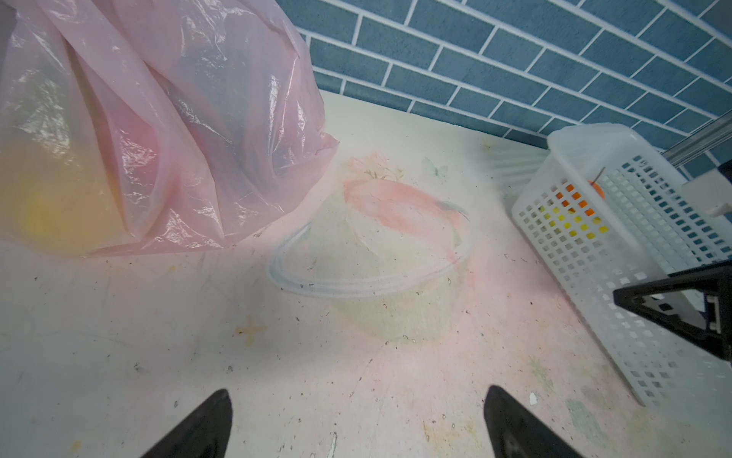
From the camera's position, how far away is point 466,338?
0.911ft

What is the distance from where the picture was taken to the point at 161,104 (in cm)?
16.2

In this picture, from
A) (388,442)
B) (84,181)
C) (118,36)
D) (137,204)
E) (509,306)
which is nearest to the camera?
(118,36)

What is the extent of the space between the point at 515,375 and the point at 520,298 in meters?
0.094

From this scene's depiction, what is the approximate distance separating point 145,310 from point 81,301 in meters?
0.041

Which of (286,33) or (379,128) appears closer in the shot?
(286,33)

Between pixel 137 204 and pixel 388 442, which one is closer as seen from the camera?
pixel 137 204

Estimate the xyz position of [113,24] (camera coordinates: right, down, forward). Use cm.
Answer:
(-14.6, -12.6, 15.5)

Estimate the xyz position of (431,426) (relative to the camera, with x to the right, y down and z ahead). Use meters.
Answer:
(0.066, 0.147, 0.228)

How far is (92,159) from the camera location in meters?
0.160

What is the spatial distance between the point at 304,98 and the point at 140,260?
18.3 centimetres

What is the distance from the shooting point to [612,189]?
421 millimetres

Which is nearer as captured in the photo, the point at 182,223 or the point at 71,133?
the point at 71,133

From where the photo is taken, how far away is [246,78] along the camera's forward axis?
189mm

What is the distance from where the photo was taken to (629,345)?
0.971ft

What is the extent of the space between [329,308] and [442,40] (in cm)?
38.5

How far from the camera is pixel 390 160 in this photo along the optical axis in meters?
0.363

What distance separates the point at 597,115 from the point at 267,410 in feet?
2.417

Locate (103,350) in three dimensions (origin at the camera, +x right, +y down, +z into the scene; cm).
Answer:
(-17.8, 6.6, 17.9)

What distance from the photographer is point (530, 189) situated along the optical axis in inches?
14.01

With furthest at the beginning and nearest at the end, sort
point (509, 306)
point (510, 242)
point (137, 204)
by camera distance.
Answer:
point (510, 242) → point (509, 306) → point (137, 204)

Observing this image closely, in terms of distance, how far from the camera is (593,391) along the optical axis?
0.303 metres

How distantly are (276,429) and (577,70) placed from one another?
2.082 feet
